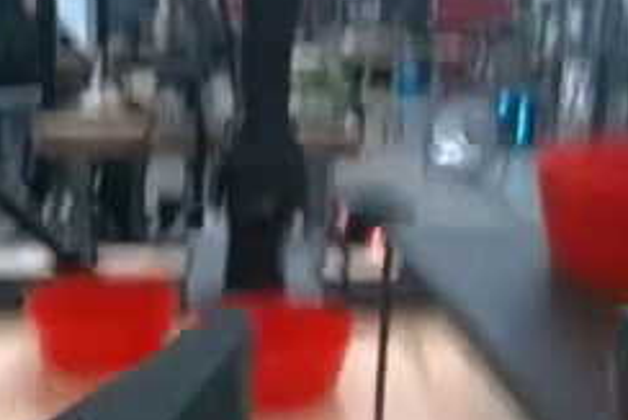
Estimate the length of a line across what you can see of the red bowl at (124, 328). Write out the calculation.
Physical size ≈ 10.8 cm
Edge pixels: (34, 324), (173, 324)
Apparent size = 173 - 34 = 139 px
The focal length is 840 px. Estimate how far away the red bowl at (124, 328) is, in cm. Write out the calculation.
Distance from the camera = focal length × physical size / apparent size = 840 × 10.8 / 139 = 65.3 cm
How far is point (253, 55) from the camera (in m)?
0.694
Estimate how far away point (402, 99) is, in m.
4.317
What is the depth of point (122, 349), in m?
0.662
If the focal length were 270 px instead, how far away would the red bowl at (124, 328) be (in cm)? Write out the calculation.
Distance from the camera = focal length × physical size / apparent size = 270 × 10.8 / 139 = 21.0 cm
